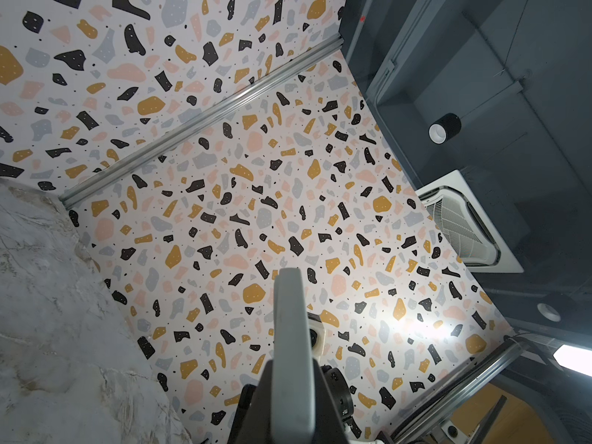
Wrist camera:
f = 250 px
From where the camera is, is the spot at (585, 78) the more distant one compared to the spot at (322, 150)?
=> yes
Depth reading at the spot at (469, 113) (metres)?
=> The spot at (469, 113) has a depth from the camera of 2.585 metres.
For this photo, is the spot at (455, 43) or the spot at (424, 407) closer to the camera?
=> Of the spot at (455, 43) and the spot at (424, 407), the camera is closer to the spot at (424, 407).
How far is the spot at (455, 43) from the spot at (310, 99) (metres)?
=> The straight-line distance between the spot at (455, 43) and the spot at (310, 99) is 2.407 metres.
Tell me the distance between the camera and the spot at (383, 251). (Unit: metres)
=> From the viewpoint of this photo, the spot at (383, 251) is 0.824 metres away.
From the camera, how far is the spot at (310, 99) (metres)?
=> From the viewpoint of this photo, the spot at (310, 99) is 0.837 metres away.
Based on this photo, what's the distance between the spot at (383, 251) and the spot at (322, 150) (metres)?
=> The actual distance between the spot at (383, 251) and the spot at (322, 150) is close to 0.371 metres.
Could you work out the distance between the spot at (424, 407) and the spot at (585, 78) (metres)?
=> Straight-line distance, the spot at (424, 407) to the spot at (585, 78): 2.391 metres.
